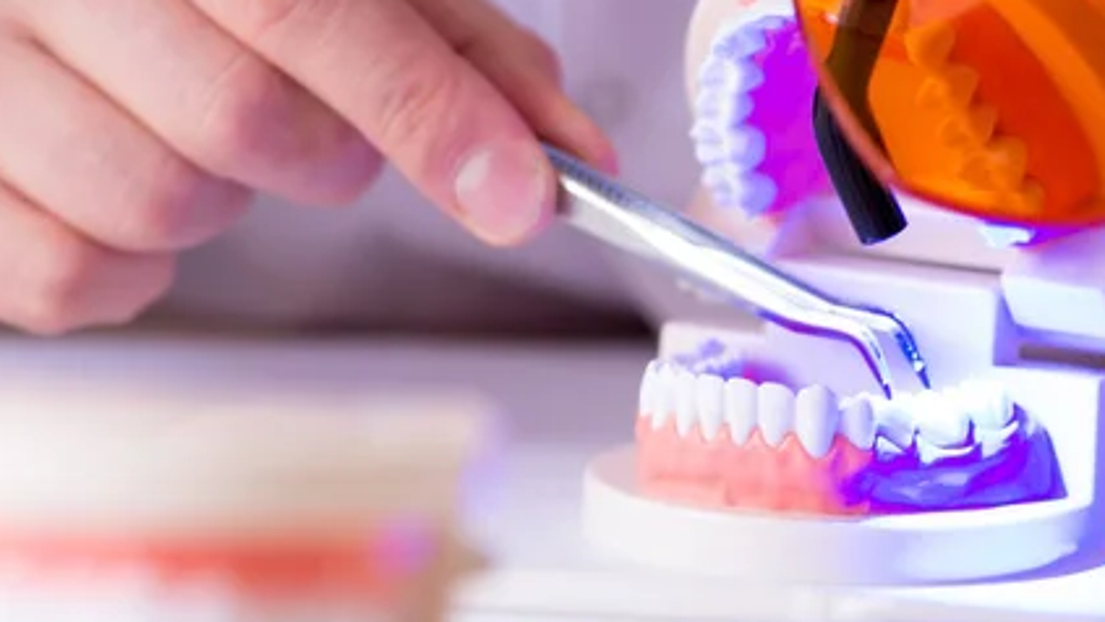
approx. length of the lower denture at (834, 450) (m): 0.059
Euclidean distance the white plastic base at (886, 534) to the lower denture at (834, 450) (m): 0.016
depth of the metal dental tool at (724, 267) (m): 0.504
